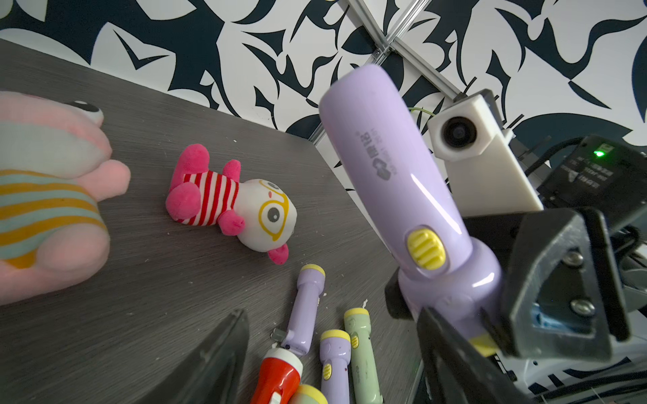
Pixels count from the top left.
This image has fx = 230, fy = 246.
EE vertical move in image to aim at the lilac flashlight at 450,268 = Up
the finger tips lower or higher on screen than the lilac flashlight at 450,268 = Lower
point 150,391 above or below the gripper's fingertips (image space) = Below
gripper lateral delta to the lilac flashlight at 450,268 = 1.9 inches right
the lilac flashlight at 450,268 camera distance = 3.6 inches
